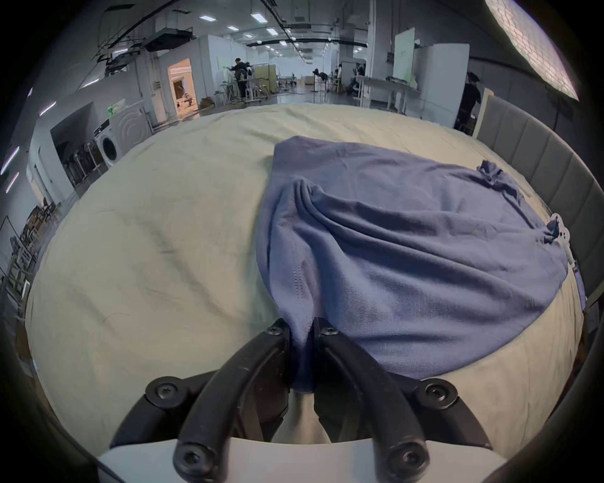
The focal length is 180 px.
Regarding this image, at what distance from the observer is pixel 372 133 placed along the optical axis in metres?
0.329

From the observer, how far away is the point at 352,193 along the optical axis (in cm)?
17.5

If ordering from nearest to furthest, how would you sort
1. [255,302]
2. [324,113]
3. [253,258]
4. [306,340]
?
[306,340] → [255,302] → [253,258] → [324,113]

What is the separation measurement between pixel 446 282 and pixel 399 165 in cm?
18.0

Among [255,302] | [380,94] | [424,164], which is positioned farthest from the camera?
[380,94]

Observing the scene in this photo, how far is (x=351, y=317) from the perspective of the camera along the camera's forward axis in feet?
0.323

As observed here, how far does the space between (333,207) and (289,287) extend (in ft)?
0.263

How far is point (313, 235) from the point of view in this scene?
0.449 feet

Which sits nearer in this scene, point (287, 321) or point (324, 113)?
point (287, 321)

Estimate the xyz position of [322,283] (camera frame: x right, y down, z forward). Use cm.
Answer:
(1.3, 2.7, 11.7)

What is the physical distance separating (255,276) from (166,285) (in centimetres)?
7.5

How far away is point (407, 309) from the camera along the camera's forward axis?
100 mm

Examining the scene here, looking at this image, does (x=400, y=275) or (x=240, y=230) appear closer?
(x=400, y=275)

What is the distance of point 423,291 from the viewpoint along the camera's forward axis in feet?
0.346

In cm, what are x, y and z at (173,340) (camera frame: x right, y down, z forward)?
(-8.5, 6.5, 8.7)

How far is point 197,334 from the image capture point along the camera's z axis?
0.299 ft

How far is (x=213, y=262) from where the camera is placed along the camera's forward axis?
0.126 m

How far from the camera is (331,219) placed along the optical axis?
147 mm

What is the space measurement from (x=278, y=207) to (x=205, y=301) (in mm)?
98

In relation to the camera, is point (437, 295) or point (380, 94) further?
point (380, 94)

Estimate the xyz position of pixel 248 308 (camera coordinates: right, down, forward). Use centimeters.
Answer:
(-3.3, 4.1, 10.4)

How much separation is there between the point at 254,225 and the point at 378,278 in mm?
106

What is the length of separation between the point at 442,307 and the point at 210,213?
0.216m
